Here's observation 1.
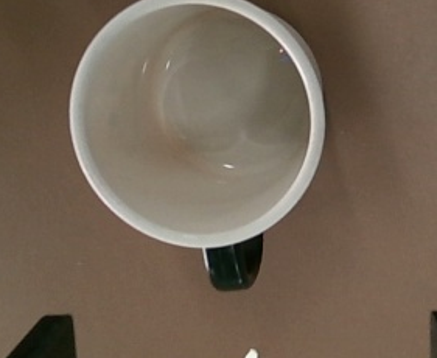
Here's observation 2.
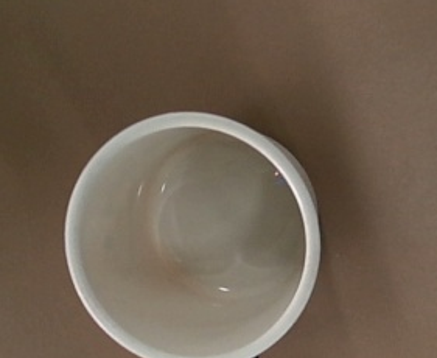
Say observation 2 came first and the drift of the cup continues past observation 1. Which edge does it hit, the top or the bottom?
The top.
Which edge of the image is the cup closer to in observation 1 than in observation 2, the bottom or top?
Top.
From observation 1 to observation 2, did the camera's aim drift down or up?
Up.
